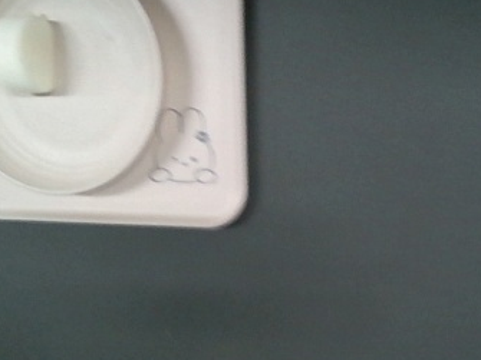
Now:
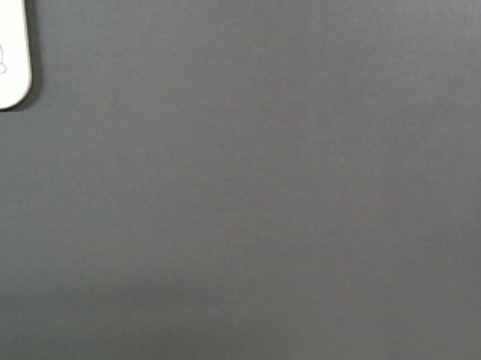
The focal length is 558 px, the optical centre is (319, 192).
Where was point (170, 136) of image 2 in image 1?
[413, 271]
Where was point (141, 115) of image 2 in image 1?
[378, 242]
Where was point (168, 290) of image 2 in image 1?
out of view
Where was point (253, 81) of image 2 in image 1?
out of view
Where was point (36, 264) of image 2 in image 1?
out of view
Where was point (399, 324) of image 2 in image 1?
out of view
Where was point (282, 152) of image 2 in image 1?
out of view
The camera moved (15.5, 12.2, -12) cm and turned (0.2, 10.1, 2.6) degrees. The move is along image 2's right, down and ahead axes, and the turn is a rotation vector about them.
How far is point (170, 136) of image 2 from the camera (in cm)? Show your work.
Match in image 1: (413, 271)
Lens distortion: small
Without the rotation = (413, 271) rotated by (-0.2, -10.1, -2.6) degrees = (317, 270)
Disparity in x = 317 - 170 = 147 px
Pixels from centre = 317 - 319 = -2 px
Depth = (focal length * move right - pixels from centre * move ahead) / disparity = (558 * 15.5 - (-2) * (-12)) / 147 = (8649 - 24) / 147 = 8625 / 147 = 58.7 cm
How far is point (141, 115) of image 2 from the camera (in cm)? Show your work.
Match in image 1: (378, 242)
Lens distortion: small
Without the rotation = (378, 242) rotated by (-0.2, -10.1, -2.6) degrees = (282, 243)
Disparity in x = 282 - 141 = 141 px
Pixels from centre = 282 - 319 = -37 px
Depth = (focal length * move right - pixels from centre * move ahead) / disparity = (558 * 15.5 - (-37) * (-12)) / 141 = (8649 - 444) / 141 = 8205 / 141 = 58.2 cm
